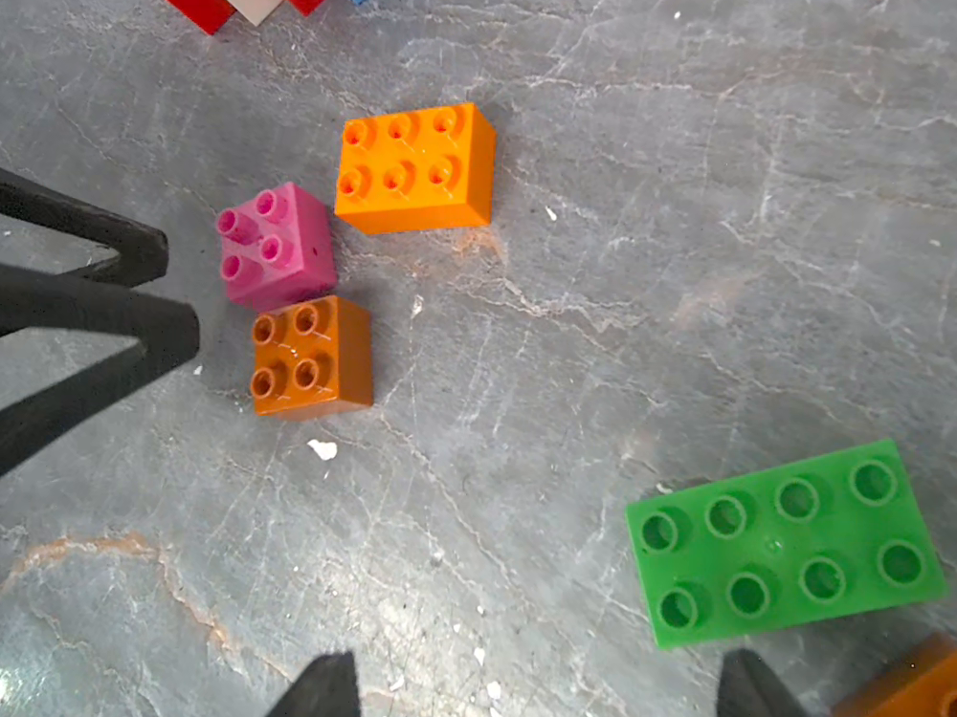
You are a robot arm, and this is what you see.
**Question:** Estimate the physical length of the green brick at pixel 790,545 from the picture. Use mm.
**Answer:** ~62mm.

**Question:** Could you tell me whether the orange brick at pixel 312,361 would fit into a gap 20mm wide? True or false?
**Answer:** False.

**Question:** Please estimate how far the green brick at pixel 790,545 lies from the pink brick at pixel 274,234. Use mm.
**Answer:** ~174mm.

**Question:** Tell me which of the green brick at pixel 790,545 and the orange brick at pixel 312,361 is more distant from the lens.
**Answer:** The orange brick.

